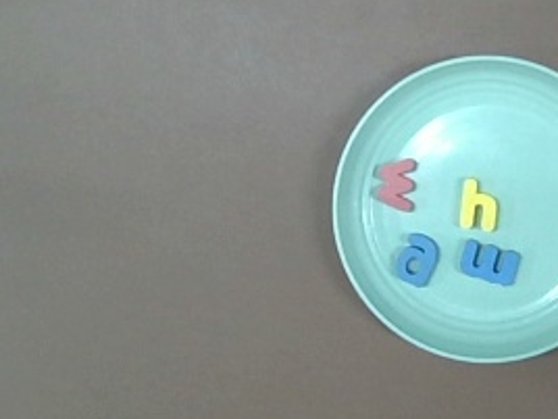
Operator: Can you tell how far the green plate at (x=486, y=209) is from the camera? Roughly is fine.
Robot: The green plate at (x=486, y=209) is at a depth of 523 millimetres.
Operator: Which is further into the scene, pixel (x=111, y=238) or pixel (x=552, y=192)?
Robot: From the camera's viewpoint, the farther of pixel (x=111, y=238) and pixel (x=552, y=192) is pixel (x=111, y=238).
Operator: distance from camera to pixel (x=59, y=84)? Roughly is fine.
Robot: Along the camera's viewing axis, pixel (x=59, y=84) is 604 millimetres out.
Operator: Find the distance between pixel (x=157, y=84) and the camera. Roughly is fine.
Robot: Relative to the camera, pixel (x=157, y=84) sits at a depth of 585 millimetres.
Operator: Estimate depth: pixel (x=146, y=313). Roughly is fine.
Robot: By my estimate, pixel (x=146, y=313) is 603 millimetres from the camera.
